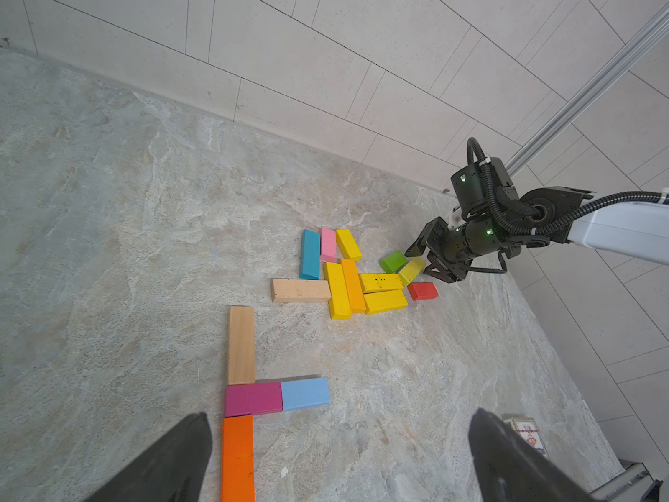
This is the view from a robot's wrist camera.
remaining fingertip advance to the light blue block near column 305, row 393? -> about 16.3 cm
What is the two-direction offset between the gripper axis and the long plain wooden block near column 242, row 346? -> 11.3 cm to the left, 13.5 cm down
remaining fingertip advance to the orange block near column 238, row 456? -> about 9.8 cm
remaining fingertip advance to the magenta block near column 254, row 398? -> about 14.2 cm
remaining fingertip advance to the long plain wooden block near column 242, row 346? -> about 18.4 cm
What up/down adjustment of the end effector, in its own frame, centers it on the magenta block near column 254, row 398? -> 16.5 cm down
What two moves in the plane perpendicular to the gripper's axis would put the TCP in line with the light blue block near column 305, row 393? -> 4.1 cm to the left, 18.2 cm down
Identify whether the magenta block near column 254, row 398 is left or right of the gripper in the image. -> left
